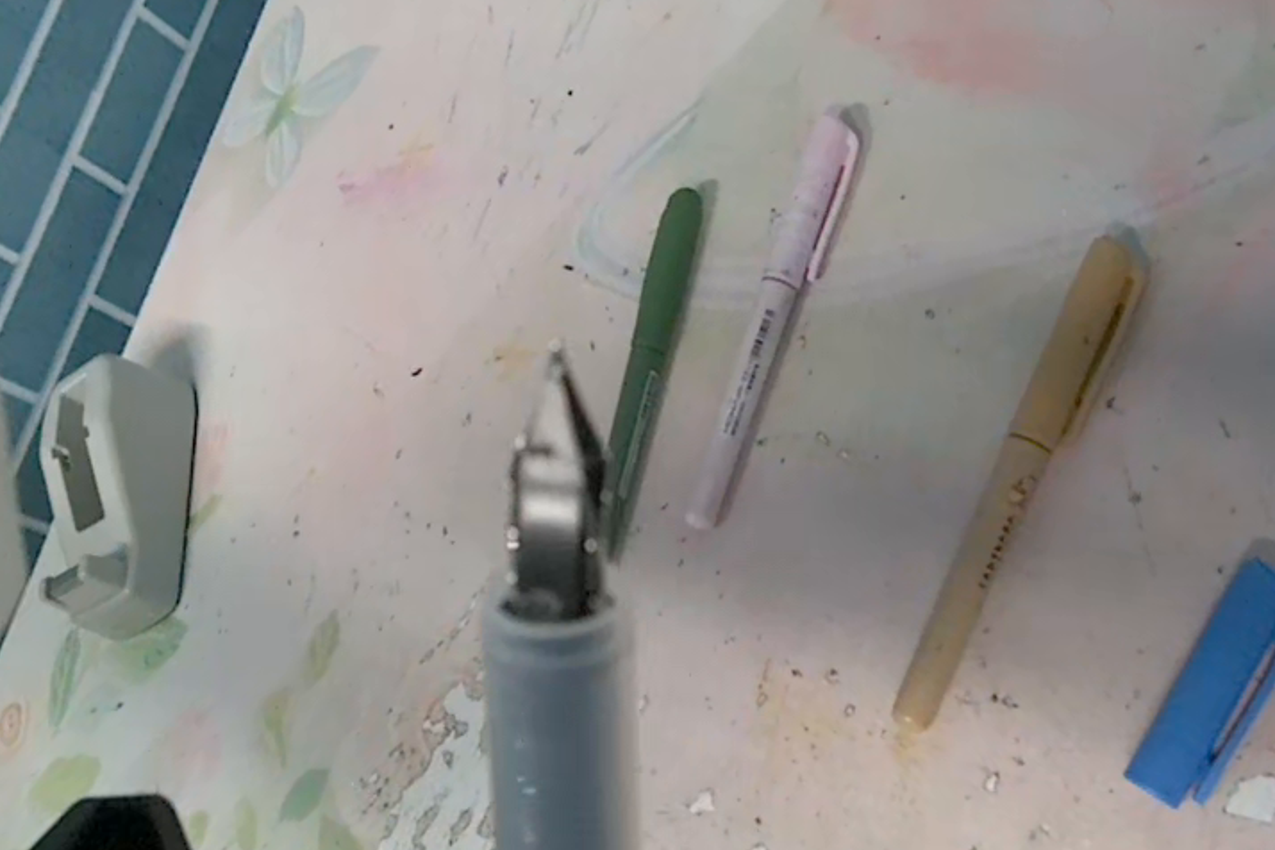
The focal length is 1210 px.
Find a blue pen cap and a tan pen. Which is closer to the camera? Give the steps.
Blue pen cap: at (1250, 629), depth: about 28.5 cm
Tan pen: at (1108, 288), depth: about 33.3 cm
Comparison: 28.5 < 33.3
Closer to the camera: blue pen cap
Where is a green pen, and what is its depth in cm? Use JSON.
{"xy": [666, 288], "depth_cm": 43.4}
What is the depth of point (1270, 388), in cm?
30.9
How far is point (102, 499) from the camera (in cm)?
56.2
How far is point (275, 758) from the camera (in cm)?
48.3
